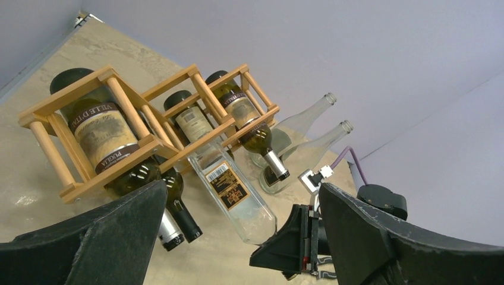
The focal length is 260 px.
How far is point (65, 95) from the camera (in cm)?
32.0
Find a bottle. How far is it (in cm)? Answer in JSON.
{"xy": [301, 157], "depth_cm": 66.0}
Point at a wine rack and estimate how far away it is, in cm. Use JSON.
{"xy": [41, 119], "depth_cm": 31.9}
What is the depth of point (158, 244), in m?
0.481
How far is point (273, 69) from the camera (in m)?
0.862
